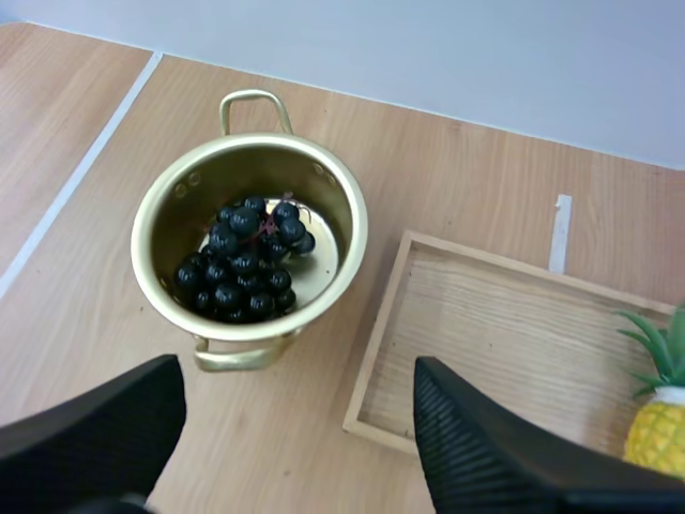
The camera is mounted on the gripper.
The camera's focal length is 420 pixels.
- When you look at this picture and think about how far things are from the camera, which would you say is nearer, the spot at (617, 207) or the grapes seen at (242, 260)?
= grapes seen at (242, 260)
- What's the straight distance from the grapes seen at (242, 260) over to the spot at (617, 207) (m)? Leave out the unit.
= 0.327
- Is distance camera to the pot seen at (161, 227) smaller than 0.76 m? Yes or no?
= yes
